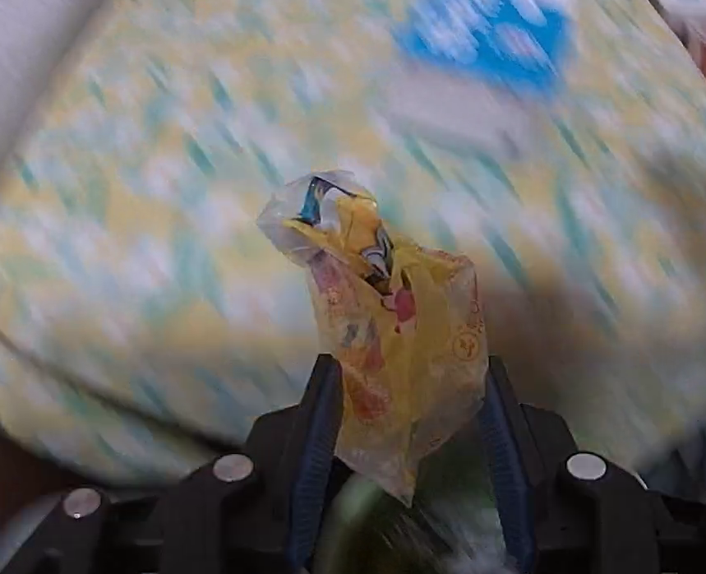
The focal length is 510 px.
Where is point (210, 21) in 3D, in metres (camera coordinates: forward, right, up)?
(0.253, -0.085, 0.149)

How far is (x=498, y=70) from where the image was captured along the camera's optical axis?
0.554 ft

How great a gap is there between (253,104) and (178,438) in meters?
0.18

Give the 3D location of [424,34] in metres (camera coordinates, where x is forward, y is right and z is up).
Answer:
(0.179, 0.026, 0.099)

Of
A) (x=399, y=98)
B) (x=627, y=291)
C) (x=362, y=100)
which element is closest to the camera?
(x=627, y=291)

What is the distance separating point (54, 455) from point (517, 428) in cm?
23.0

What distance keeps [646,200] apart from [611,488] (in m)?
0.17

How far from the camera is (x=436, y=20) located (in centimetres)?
18.5

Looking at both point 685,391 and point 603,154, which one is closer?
point 603,154

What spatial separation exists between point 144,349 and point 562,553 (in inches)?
6.45

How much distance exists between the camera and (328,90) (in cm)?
22.2

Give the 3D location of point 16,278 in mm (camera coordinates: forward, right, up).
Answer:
(173, -137, 1)

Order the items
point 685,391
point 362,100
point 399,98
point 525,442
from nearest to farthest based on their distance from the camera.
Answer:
1. point 525,442
2. point 399,98
3. point 362,100
4. point 685,391

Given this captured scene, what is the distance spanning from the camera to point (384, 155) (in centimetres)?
20.1

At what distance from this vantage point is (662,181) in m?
0.20

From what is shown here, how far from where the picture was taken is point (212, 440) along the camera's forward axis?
0.28 metres

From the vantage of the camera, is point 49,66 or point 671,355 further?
point 49,66

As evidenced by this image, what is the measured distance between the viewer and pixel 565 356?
0.18m

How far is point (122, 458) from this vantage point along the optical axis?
0.758 feet

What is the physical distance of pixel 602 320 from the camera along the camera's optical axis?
0.18 m

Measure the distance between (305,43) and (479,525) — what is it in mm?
509

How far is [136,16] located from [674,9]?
430 millimetres

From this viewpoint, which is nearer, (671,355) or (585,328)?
(585,328)
